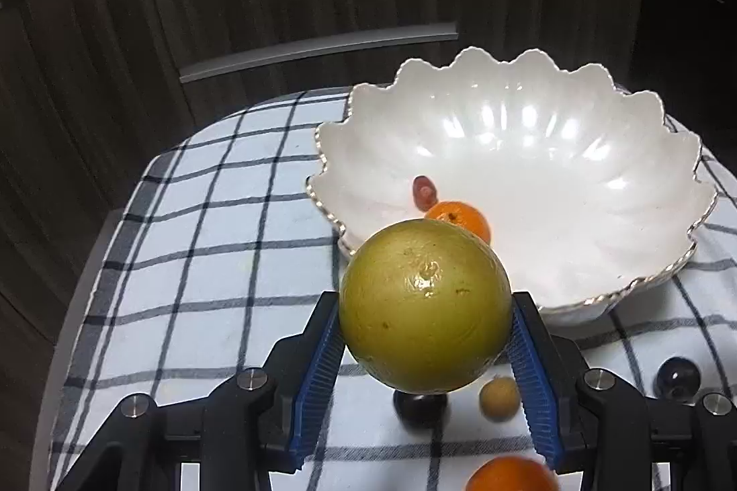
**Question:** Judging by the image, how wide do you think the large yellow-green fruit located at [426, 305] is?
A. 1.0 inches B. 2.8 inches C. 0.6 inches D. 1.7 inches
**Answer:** D. 1.7 inches

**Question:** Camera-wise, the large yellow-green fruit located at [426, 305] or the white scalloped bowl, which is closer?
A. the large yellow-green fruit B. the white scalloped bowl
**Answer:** A. the large yellow-green fruit

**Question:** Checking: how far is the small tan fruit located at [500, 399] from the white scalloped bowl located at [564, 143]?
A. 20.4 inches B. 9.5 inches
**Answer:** B. 9.5 inches

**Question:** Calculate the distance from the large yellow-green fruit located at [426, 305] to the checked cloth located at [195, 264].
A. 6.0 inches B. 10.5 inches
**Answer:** B. 10.5 inches

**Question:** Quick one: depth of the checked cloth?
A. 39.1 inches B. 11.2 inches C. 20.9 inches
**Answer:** B. 11.2 inches

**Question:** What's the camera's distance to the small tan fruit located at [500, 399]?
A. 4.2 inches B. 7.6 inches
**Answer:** B. 7.6 inches

